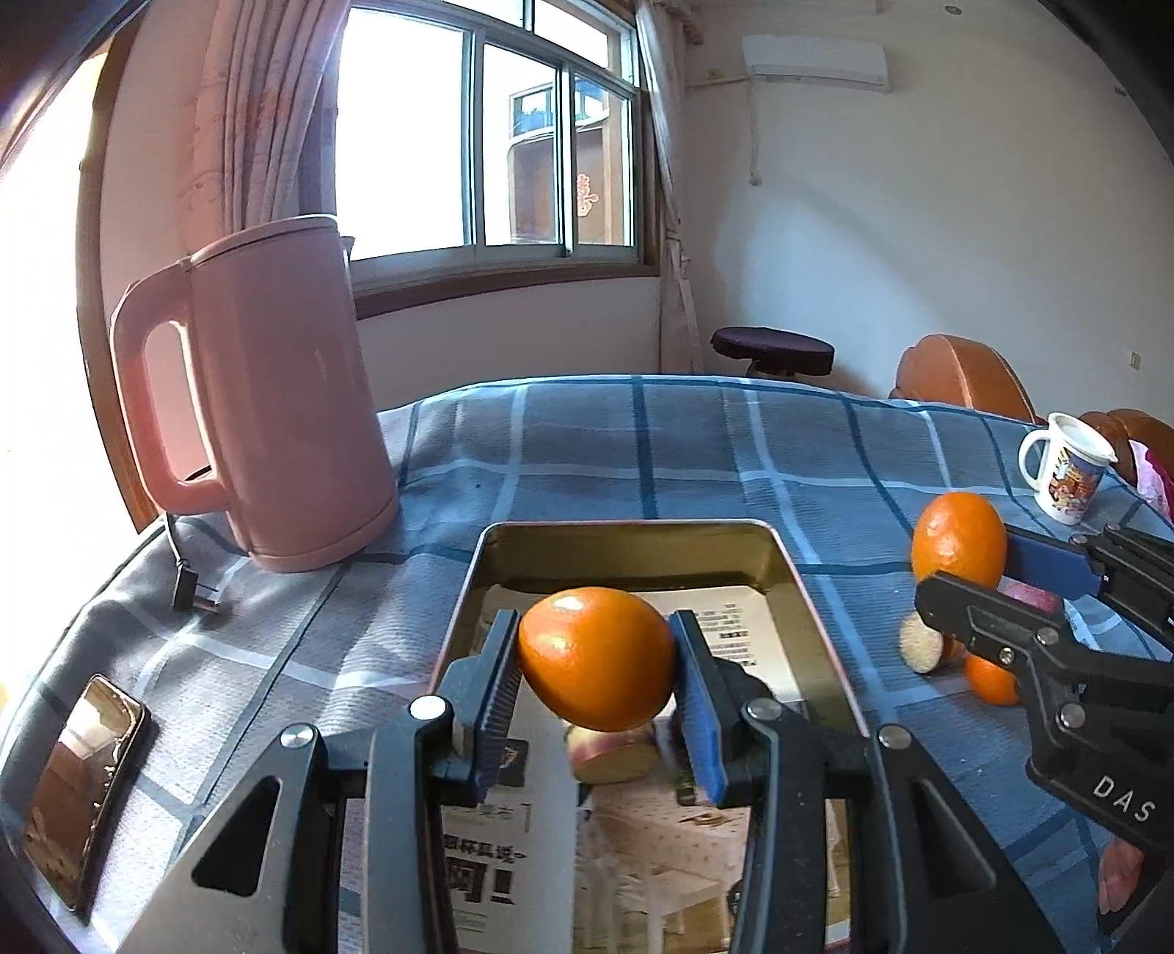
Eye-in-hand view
Is it true or false that the round orange fruit at (596, 654) lies on the side of the pink kettle at (263, 306) opposite the right?
A) false
B) true
A)

Suppose someone stood far beyond both objects, looking straight back toward the camera. Which would be nearer to them, the pink kettle at (263, 306) or the round orange fruit at (596, 654)?
A) the round orange fruit
B) the pink kettle
B)

From the camera's view, the round orange fruit at (596, 654) is not on which side of the pink kettle at (263, 306): left or right?
A) left
B) right
A)

